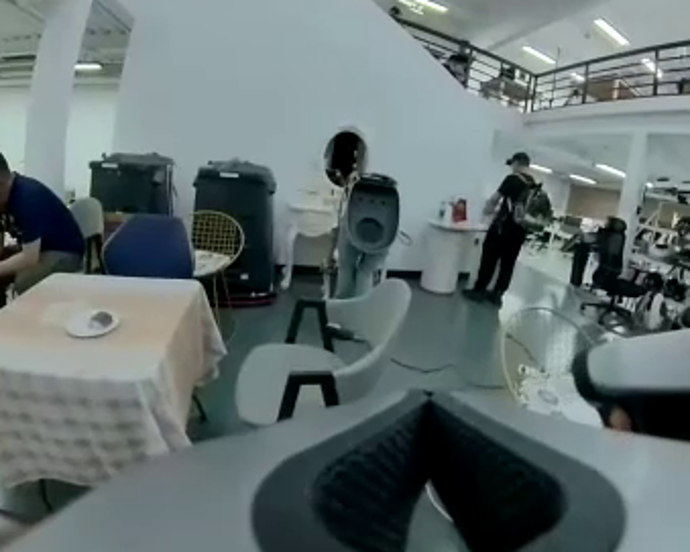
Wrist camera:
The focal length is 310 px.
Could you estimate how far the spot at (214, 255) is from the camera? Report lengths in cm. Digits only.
205.1
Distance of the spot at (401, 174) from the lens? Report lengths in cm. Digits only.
306.7
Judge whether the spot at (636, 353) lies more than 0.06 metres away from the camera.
yes
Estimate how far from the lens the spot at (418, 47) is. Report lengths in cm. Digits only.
265.1
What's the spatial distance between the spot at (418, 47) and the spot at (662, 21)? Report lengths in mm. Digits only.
5455
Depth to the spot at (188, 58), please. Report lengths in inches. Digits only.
94.1
